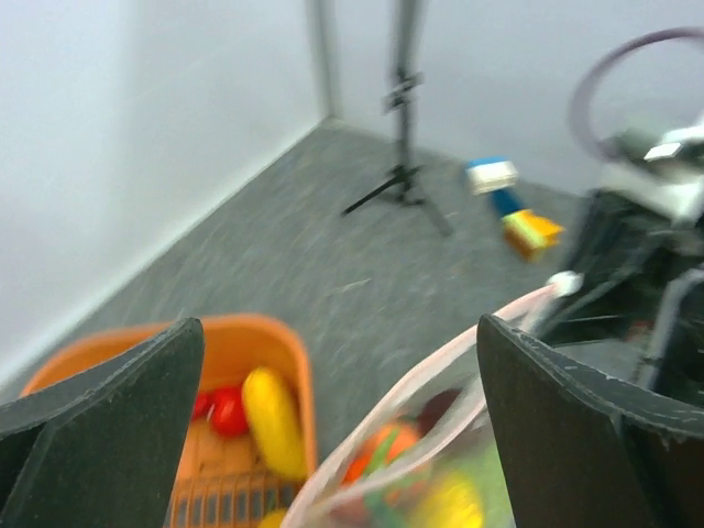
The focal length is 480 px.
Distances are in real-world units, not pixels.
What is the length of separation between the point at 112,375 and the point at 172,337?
0.091ft

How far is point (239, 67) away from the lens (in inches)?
33.25

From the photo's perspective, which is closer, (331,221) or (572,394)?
(572,394)

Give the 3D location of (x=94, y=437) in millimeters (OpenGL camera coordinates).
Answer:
(-45, -31, -82)

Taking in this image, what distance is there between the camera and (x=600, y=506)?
3.04 inches

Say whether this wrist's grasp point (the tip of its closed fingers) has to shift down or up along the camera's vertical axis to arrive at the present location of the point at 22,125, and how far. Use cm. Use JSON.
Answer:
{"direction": "up", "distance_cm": 19.1}

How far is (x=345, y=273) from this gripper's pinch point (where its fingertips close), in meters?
0.582

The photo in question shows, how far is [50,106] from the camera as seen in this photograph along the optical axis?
1.966 feet

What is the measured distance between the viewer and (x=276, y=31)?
0.891m

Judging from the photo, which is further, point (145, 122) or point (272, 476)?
point (145, 122)

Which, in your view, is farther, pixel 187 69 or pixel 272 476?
pixel 187 69

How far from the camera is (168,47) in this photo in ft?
2.337

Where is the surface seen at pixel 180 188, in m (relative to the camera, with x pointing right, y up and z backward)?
(-0.301, 0.132, -0.829)

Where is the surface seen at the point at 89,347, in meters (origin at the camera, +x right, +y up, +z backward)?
(-0.262, -0.083, -0.467)

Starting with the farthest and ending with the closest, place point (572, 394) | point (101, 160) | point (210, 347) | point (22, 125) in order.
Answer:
point (101, 160) → point (22, 125) → point (210, 347) → point (572, 394)

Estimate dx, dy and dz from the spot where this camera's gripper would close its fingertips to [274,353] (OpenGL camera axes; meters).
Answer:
(-0.074, -0.072, -0.331)

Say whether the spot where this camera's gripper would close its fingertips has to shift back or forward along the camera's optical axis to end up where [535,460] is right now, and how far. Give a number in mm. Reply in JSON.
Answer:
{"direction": "back", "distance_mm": 46}

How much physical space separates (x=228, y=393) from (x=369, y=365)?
18.7cm

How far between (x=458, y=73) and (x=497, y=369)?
80.6 cm

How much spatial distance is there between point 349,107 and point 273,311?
533mm

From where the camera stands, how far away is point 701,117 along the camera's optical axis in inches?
26.66

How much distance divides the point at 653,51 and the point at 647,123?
1.539 ft

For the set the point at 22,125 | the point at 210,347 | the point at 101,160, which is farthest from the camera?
the point at 101,160

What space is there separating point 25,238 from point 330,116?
0.645m

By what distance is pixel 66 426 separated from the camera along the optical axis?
0.074 meters

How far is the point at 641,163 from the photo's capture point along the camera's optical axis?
0.304 meters

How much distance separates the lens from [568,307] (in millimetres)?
331
